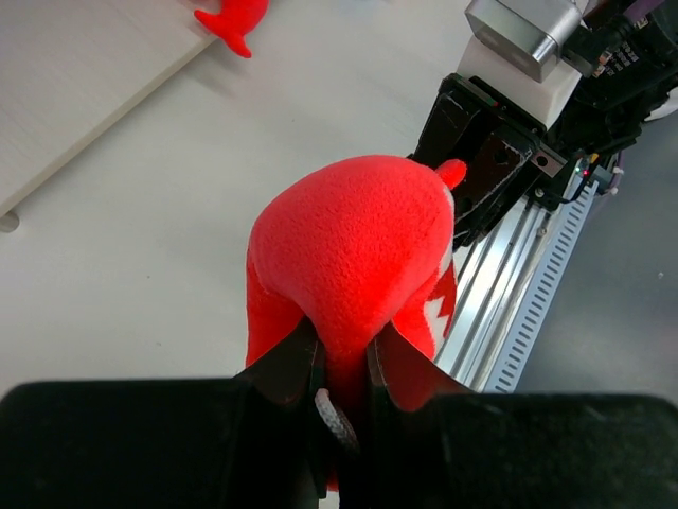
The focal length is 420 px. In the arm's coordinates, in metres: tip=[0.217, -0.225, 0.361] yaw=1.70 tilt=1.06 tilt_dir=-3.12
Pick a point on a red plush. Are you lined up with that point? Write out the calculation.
Red plush: at (350, 251)
Spot straight below the gripper: (347, 308)
Offset right in the picture ≈ -0.007 m
Offset up in the picture ≈ 0.012 m
Picture right, in the arm's axes = (cos(yaw), sin(yaw)) = (cos(1.70), sin(1.70)) = (-0.129, 0.992)
Picture up, in the arm's axes = (-sin(yaw), cos(yaw)) = (-0.992, -0.129)
Move = offset right × picture right + offset up × picture up = -0.007 × (-0.129, 0.992) + 0.012 × (-0.992, -0.129) = (-0.011, -0.008) m
Target = tip + move = (0.217, -0.225) + (-0.011, -0.008) = (0.206, -0.233) m
Distance to move = √((-0.011)² + (-0.008)²) = 0.014 m
Lined up (within 0.02 m)? 0.014 < 0.02, so yes
